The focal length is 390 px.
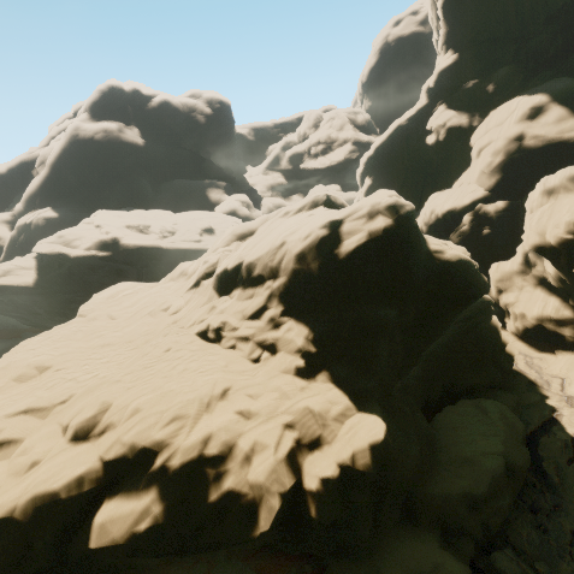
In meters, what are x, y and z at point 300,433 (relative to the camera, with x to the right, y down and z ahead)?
(0.37, 4.07, 10.34)

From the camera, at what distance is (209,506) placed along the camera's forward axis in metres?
9.15

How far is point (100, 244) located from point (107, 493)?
136 feet

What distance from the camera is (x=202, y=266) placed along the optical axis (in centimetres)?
2019

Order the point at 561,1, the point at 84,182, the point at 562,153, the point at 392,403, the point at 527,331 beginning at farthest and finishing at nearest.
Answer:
the point at 84,182 → the point at 561,1 → the point at 562,153 → the point at 527,331 → the point at 392,403

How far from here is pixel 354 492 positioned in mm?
9450

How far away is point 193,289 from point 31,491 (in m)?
11.3

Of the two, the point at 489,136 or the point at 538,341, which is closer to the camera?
the point at 538,341

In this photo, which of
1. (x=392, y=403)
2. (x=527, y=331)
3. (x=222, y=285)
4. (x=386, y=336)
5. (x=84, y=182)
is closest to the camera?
(x=386, y=336)

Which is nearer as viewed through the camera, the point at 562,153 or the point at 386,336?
the point at 386,336

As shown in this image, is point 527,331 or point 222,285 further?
point 527,331

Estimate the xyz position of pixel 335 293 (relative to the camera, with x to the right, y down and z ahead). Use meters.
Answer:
(1.65, 0.24, 13.19)

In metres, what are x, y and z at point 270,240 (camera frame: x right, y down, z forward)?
(-0.68, -1.88, 16.01)

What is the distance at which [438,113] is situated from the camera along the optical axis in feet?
133

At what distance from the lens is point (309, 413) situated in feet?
35.2

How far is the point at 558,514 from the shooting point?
40.8 ft

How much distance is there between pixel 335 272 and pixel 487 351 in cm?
1234

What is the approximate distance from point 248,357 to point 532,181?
29.8 m

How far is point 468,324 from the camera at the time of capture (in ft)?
61.8

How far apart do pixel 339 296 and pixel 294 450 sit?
5358 mm

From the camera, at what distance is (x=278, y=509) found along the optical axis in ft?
28.8

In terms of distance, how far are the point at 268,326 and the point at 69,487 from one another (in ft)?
24.7

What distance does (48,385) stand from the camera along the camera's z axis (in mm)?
14100
